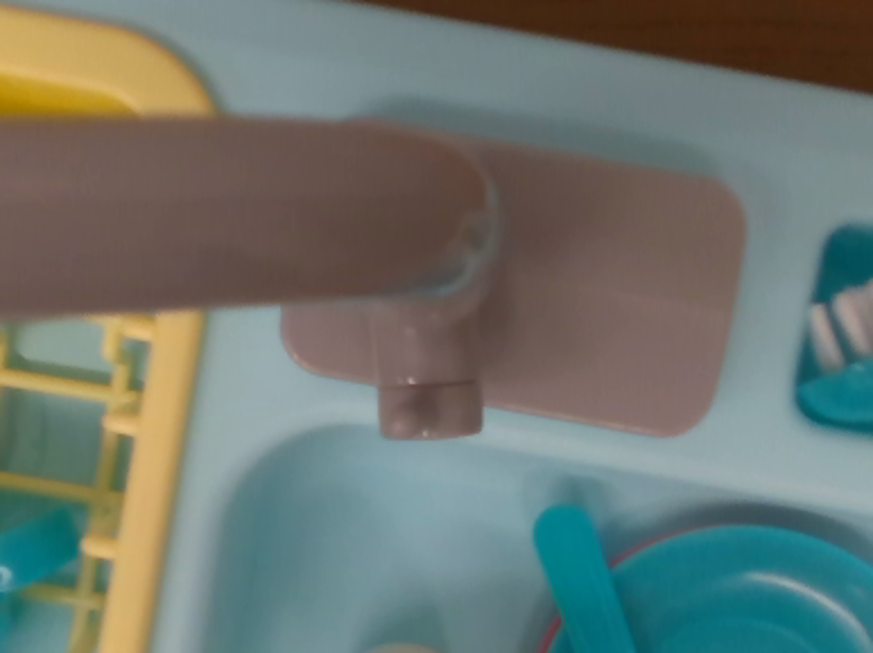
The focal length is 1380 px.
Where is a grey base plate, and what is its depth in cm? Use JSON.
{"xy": [616, 299], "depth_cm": 26.0}
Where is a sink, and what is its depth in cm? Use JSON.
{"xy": [265, 593], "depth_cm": 33.6}
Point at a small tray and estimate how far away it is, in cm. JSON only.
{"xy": [853, 265], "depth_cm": 28.1}
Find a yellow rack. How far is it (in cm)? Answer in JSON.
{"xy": [130, 593], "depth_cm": 27.2}
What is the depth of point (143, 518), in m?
0.272
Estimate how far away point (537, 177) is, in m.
0.258
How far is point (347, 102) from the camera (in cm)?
27.3
